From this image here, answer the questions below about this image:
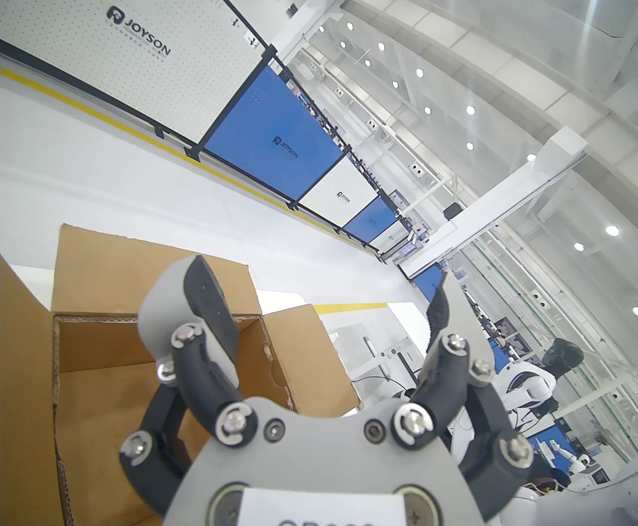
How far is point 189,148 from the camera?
2.20 meters

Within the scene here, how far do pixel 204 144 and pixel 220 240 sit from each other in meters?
1.08

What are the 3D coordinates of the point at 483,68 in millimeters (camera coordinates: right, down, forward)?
(4262, -5301, 6010)

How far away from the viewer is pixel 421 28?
6.43 metres

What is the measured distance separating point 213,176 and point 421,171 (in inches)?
276.98

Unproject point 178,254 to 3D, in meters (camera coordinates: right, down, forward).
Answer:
(-0.247, -0.015, 0.392)

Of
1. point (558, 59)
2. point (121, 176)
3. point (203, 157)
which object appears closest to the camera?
point (121, 176)

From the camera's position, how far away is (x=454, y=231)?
22.922ft

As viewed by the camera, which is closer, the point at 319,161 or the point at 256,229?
the point at 256,229

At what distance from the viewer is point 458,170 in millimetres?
7686

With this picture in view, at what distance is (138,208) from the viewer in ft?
4.51

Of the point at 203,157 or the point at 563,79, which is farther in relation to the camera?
the point at 563,79

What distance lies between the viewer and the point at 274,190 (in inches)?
121.97

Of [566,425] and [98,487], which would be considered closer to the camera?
[98,487]

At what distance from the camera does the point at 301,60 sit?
22.821ft

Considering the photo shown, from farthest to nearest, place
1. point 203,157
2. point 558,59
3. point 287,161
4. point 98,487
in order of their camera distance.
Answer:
point 558,59 > point 287,161 > point 203,157 > point 98,487

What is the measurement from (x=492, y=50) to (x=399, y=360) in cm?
843.9

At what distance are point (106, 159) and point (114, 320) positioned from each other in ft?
5.64

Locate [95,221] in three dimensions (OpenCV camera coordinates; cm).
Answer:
(-114.3, -20.9, 112.2)

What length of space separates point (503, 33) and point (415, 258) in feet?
21.05

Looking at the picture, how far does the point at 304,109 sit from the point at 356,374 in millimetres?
2533

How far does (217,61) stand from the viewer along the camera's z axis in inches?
68.01

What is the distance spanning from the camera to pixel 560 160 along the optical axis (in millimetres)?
5320
